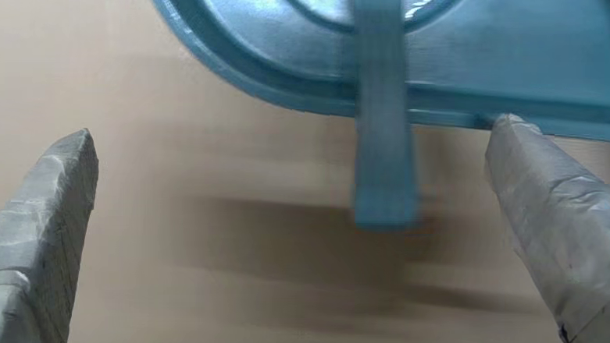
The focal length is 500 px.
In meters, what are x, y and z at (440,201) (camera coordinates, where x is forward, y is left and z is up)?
(0.212, -0.055, -0.012)

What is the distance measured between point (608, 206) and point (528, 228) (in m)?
0.015

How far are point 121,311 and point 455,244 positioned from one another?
0.156 meters

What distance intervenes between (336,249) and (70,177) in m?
0.139

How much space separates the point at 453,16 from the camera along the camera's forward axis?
167mm

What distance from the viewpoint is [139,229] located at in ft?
0.730

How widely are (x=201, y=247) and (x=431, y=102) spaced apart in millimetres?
120

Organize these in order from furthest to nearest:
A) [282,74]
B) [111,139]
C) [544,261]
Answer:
[111,139] → [282,74] → [544,261]

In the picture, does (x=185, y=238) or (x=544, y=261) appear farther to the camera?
(x=185, y=238)

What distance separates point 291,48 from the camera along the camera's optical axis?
0.554ft

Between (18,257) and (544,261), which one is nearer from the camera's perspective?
(18,257)

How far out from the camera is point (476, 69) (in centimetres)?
17.1

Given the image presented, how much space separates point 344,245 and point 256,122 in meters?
0.065

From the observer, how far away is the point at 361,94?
15.5cm

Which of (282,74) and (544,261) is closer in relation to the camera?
(544,261)

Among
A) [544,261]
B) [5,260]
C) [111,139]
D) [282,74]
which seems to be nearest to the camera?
[5,260]

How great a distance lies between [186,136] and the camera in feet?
0.688

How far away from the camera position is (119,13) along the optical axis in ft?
0.645

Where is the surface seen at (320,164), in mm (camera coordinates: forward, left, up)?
(210, -6, 3)

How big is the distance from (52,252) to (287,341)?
6.55 inches

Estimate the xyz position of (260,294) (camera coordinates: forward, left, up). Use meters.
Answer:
(0.228, 0.021, -0.056)

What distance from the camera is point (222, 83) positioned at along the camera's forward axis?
0.665ft

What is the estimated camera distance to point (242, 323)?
23.2 centimetres
